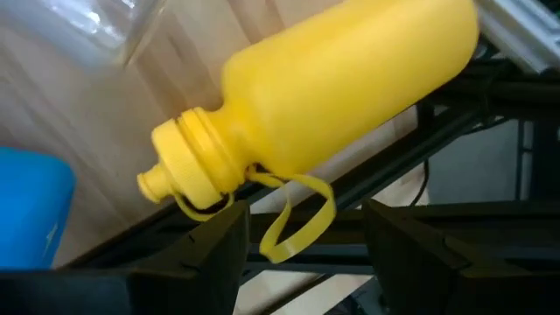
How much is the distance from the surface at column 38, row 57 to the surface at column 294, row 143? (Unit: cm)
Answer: 12.7 centimetres
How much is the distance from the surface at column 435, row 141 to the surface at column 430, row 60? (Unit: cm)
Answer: 11.8 centimetres
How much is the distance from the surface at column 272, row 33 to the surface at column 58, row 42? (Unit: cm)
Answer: 11.1 centimetres
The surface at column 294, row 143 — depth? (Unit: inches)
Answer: 5.3 inches
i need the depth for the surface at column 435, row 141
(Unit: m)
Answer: 0.244 metres
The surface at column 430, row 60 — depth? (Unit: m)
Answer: 0.146 metres
